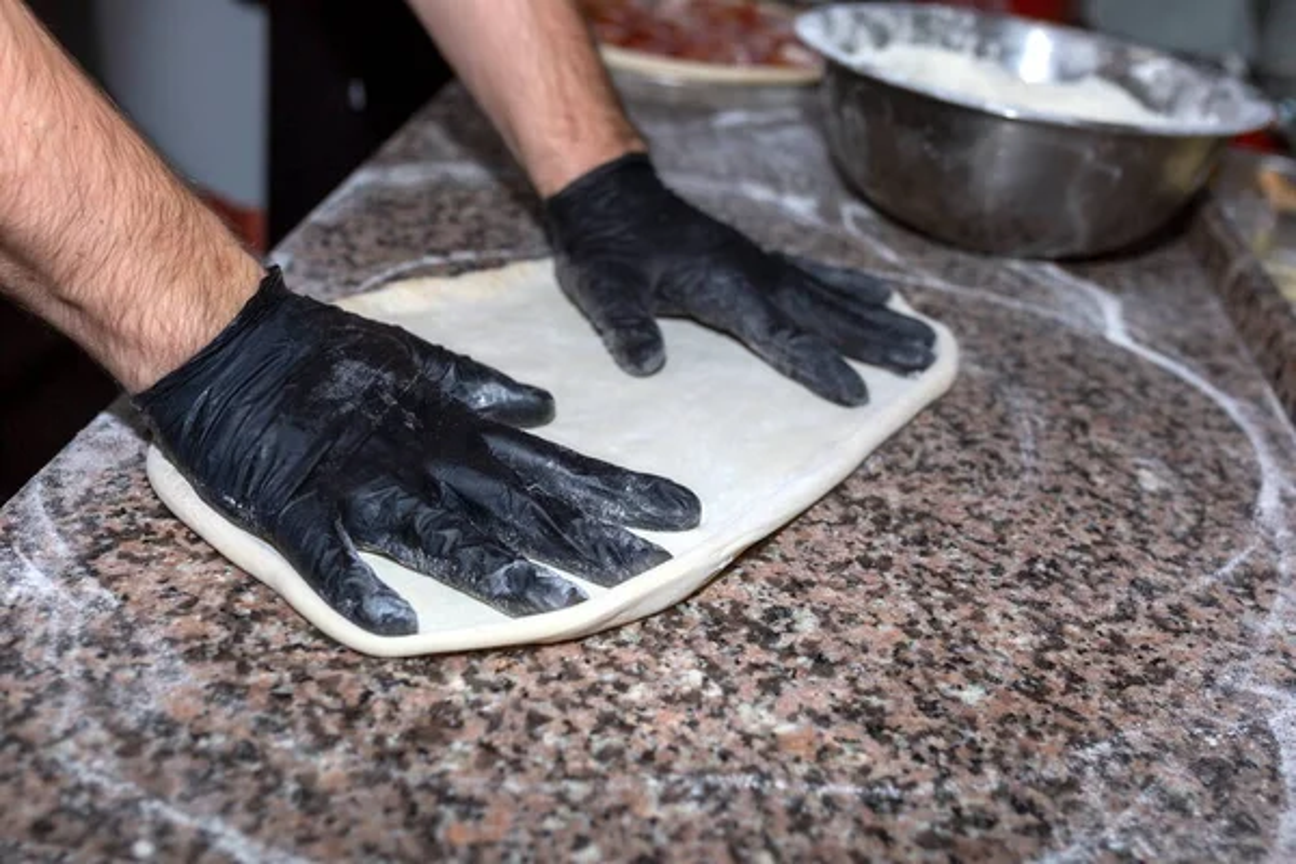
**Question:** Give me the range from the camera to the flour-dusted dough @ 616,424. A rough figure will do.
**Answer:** 29 in.

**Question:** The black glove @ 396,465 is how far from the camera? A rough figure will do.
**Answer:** 26 in.

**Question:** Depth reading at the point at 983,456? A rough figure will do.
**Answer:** 30 in.

